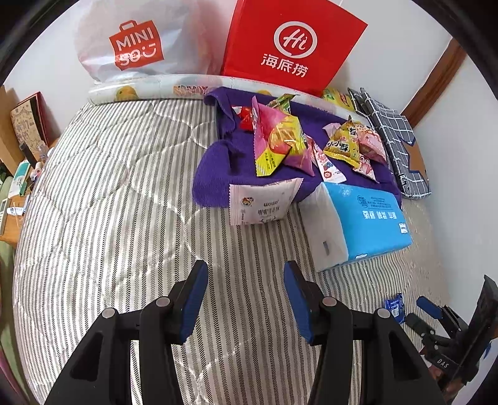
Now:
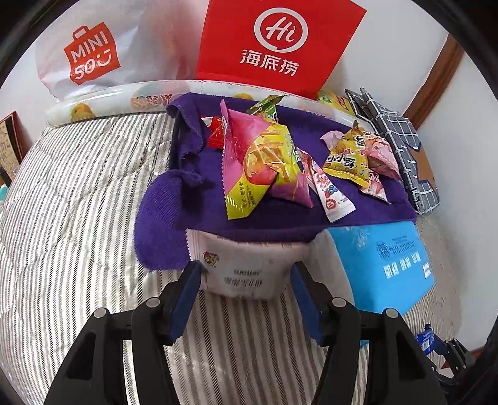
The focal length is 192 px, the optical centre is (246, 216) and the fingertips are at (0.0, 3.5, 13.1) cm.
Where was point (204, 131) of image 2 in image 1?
[234, 116]
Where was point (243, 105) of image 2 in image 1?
[264, 99]
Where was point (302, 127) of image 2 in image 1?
[309, 119]
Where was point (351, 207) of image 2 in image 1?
[343, 178]
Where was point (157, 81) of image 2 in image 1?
[195, 74]
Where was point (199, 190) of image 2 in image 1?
[236, 157]
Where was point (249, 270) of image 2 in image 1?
[272, 201]
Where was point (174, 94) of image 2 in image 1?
[209, 87]
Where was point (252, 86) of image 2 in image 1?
[269, 83]
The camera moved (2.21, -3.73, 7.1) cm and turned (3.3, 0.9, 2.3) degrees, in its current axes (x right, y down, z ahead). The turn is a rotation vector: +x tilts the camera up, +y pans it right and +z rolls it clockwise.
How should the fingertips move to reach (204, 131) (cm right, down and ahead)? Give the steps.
Same point in image 1: (234, 116)
Lens distortion: too large to triangulate
Depth ≈ 20.7 cm
Right of the camera ≈ -5.0 cm
Down from the camera ≈ -10.1 cm
From the fingertips = (right, down, depth) - fingertips = (-5.0, -10.1, 20.7) - (0.0, 3.5, 13.1) = (-5.0, -13.6, 7.6) cm
Between the fingers? no
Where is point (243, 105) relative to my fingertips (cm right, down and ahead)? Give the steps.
Same point in image 1: (264, 99)
Lens distortion: too large to triangulate
Depth ≈ 23.2 cm
Right of the camera ≈ -0.4 cm
Down from the camera ≈ -15.3 cm
From the fingertips = (right, down, depth) - fingertips = (-0.4, -15.3, 23.2) - (0.0, 3.5, 13.1) = (-0.4, -18.8, 10.1) cm
Between the fingers? no
